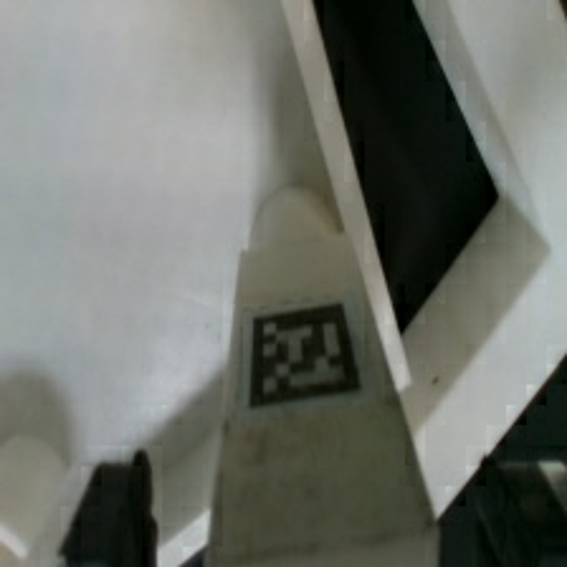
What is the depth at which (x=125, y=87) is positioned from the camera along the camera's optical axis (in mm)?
124

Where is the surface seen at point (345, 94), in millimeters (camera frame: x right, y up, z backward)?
(18, 33, -126)

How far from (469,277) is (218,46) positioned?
0.090 m

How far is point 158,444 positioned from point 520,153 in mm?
131

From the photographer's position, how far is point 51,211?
0.129 meters

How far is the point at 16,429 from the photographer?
13.1 cm

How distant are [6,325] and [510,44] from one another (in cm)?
14.8

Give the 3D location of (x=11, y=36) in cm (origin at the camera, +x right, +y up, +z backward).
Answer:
(-8.1, 4.0, -11.7)

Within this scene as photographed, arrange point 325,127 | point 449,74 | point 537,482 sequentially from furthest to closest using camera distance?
point 449,74
point 325,127
point 537,482

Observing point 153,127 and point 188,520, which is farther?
point 188,520

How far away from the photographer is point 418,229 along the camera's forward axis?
137 mm

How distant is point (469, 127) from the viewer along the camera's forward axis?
0.129m

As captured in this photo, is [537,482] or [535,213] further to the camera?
[535,213]

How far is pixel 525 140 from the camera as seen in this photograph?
104 mm

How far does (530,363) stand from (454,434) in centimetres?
2.4

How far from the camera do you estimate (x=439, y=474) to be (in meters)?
0.126

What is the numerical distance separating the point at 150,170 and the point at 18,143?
0.122 feet

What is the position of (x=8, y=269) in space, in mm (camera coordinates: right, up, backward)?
(-82, 2, -118)

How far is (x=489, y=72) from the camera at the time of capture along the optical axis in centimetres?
10.0

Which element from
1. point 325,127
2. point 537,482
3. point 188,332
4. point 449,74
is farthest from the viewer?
point 188,332

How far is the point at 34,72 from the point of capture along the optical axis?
0.400ft

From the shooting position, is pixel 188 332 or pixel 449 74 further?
pixel 188 332
